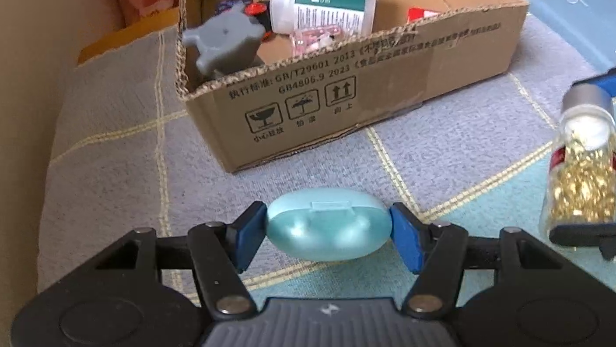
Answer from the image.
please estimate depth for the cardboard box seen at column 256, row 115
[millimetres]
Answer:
~184mm.
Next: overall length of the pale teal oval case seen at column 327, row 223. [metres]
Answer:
~0.054m.
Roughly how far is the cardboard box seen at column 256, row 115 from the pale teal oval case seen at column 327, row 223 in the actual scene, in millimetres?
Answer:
~81mm.
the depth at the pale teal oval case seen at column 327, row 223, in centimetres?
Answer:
~13.3cm.
